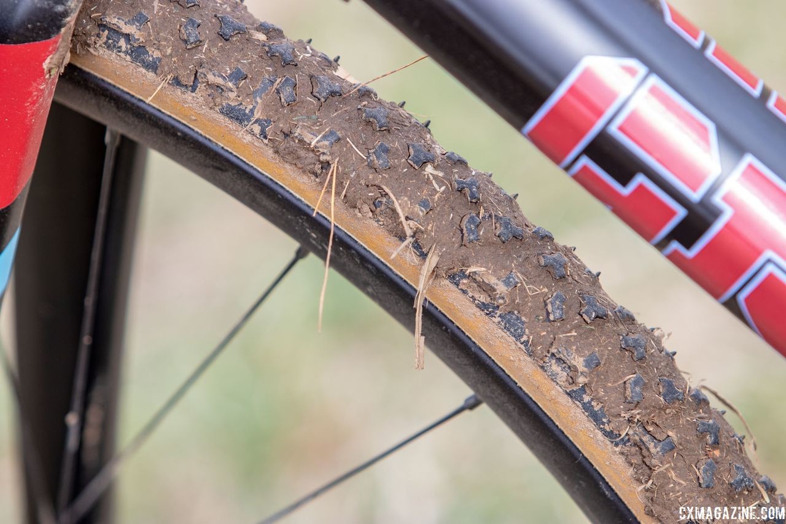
- Say the depth of the bicycle spoke seen at [88, 325].
- approx. 12.6 inches
